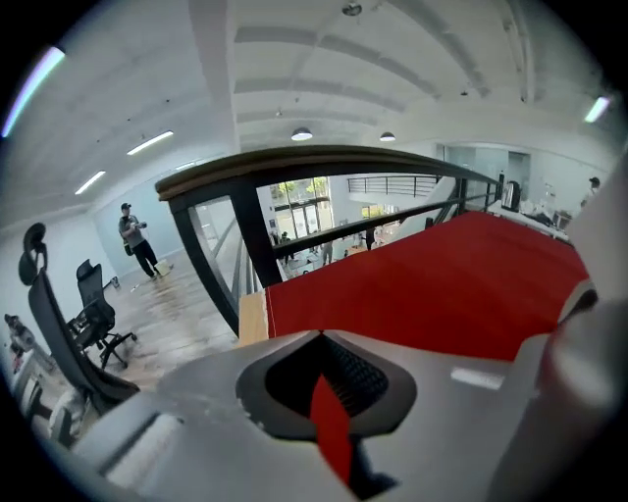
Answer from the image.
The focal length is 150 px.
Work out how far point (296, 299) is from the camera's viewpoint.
22.8 cm
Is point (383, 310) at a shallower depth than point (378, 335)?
no
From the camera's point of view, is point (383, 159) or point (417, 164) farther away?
point (417, 164)
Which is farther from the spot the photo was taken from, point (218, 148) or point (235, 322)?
point (218, 148)
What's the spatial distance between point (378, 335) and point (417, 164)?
59.4 cm
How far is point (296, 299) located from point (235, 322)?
25.7 cm
